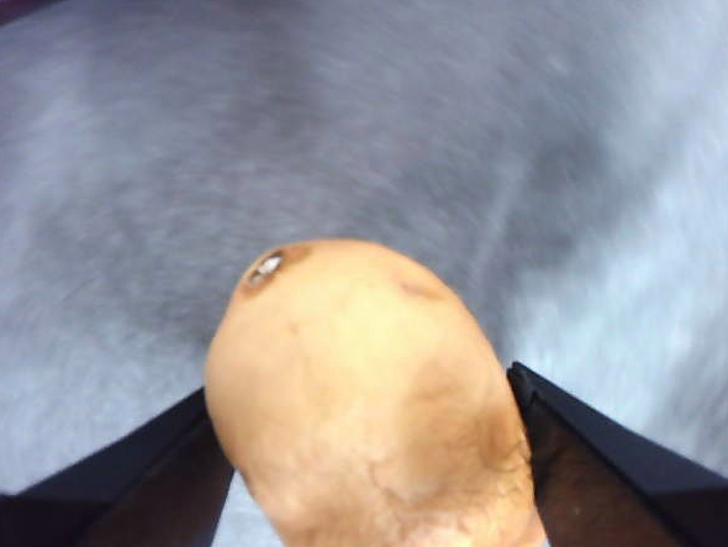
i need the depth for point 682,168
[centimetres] ~17 cm.
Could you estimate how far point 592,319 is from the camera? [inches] ~7 in.
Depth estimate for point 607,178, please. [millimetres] ~167 mm.
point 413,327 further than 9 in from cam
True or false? False.
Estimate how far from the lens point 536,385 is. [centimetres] ~12 cm.
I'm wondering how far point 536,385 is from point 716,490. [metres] ~0.05 m.
